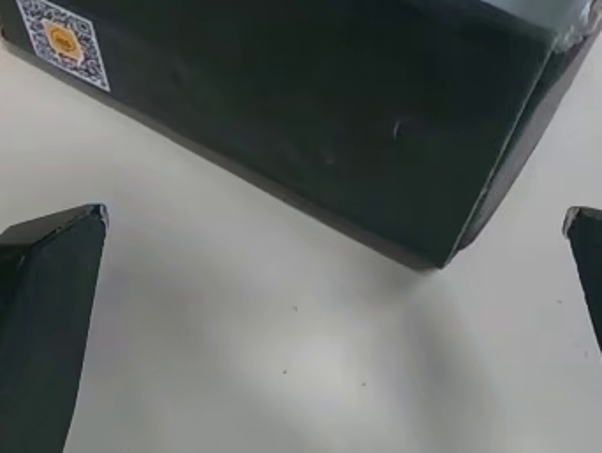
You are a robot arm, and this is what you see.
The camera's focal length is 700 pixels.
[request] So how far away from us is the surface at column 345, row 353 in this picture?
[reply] The distance from the camera to the surface at column 345, row 353 is 14.7 centimetres.
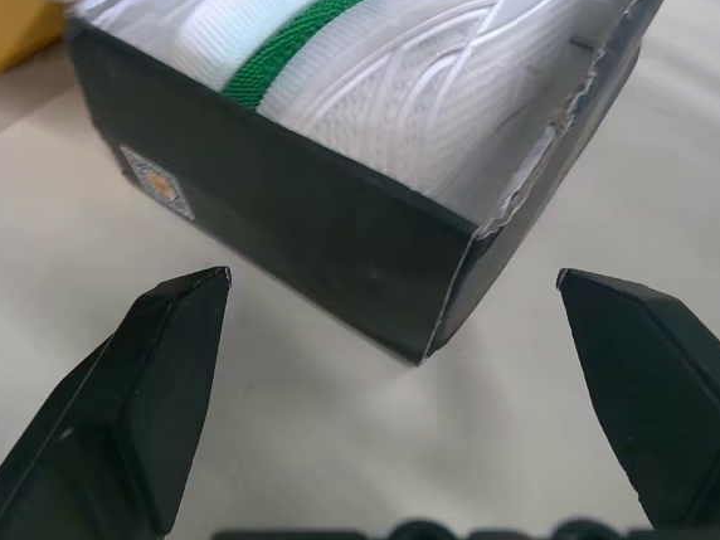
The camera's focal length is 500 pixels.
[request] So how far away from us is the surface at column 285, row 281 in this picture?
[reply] The distance from the camera to the surface at column 285, row 281 is 15.5 centimetres.
